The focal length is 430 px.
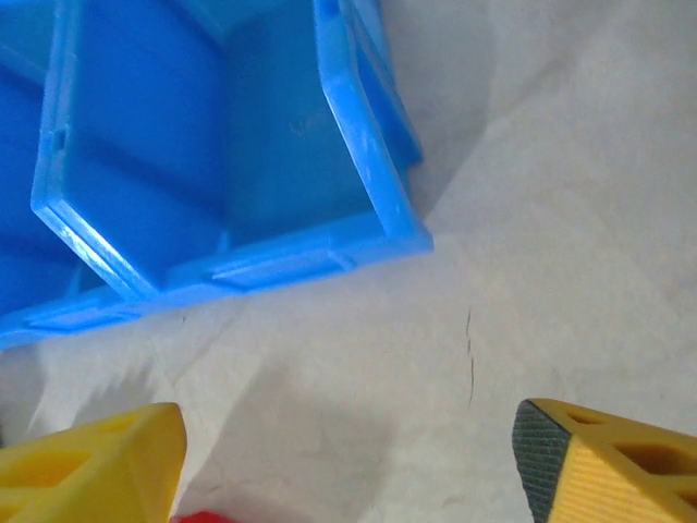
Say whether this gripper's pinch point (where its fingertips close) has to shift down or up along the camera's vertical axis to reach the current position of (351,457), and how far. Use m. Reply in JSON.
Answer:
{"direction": "down", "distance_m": 0.065}

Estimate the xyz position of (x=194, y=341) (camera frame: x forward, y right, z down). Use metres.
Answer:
(0.282, -0.098, 0.052)

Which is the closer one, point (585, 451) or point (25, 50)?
point (585, 451)

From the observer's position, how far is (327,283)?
24.9 centimetres

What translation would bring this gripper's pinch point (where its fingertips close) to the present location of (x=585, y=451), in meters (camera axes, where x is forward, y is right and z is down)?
(-0.025, 0.037, -0.005)

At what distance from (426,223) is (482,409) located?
0.319 feet

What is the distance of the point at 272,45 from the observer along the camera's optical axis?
1.018ft

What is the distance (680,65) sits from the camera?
19.6 cm

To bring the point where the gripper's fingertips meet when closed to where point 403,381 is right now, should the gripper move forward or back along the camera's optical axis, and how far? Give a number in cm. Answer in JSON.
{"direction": "forward", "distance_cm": 12.4}

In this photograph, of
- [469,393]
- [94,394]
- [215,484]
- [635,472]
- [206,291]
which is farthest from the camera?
[94,394]

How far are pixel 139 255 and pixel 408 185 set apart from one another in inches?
5.87

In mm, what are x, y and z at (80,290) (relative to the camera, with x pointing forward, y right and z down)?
(340, -211, 22)

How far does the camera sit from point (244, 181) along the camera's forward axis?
0.960 ft

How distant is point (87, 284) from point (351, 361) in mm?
236

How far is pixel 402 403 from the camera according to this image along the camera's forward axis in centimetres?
21.4

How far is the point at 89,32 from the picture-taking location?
0.730 feet

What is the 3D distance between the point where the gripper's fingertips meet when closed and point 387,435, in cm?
13.3

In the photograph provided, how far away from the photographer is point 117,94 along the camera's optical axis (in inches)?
9.04

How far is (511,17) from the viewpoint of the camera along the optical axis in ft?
0.78

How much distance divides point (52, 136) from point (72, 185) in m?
0.03

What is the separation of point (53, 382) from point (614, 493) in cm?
38.6

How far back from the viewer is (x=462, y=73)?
244mm

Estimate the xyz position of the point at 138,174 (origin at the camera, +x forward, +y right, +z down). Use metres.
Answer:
(0.232, -0.112, -0.048)

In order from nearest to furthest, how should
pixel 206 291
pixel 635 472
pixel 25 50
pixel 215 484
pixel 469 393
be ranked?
pixel 635 472 → pixel 469 393 → pixel 206 291 → pixel 215 484 → pixel 25 50

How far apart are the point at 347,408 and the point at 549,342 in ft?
0.34

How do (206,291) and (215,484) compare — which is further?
(215,484)

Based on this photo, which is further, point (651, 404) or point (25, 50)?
point (25, 50)
